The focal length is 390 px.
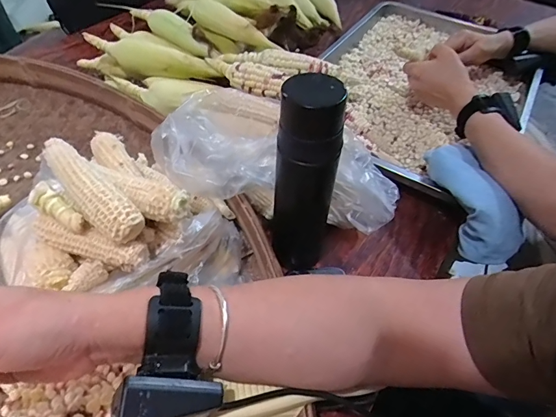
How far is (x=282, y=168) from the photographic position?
38.7 centimetres

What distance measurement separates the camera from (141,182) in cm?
38.3

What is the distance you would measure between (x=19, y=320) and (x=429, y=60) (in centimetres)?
67.6

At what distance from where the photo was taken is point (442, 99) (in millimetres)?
664

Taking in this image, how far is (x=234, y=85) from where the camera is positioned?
669 mm

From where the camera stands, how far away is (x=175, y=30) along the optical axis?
77.4cm

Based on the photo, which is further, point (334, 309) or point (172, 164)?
point (172, 164)

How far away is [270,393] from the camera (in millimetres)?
311

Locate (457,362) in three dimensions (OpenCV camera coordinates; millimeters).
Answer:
(134, 115, 293)

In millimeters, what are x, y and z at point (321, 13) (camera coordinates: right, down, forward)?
(116, -517, 1045)

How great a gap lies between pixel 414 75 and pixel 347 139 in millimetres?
279

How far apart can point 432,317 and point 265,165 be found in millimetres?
239

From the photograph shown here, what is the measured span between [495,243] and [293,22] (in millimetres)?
664

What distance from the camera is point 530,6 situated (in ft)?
4.650

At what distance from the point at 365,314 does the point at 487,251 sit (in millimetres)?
285

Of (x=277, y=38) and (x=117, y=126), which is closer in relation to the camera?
(x=117, y=126)

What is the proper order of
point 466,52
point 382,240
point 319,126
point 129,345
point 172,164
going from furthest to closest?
point 466,52 > point 382,240 > point 172,164 > point 319,126 > point 129,345

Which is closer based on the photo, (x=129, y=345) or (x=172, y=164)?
(x=129, y=345)

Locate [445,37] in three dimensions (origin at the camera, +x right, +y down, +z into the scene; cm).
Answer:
(44.4, -45.2, 104.3)

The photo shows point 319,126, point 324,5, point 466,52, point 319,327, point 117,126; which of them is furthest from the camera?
point 324,5

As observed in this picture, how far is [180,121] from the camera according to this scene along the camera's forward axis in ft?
1.466

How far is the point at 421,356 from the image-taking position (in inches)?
12.06

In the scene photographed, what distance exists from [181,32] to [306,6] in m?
0.439
